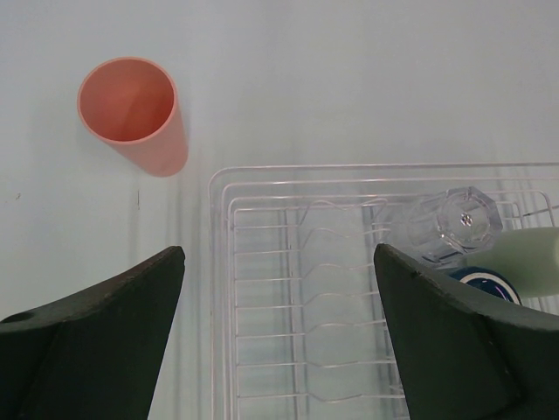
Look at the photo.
> If I flick the salmon-pink cup sideways toward whichever left-or-right border of the image is closest, does it go right or left?
left
> Is the salmon-pink cup closer to the image's right edge than to its left edge?
no
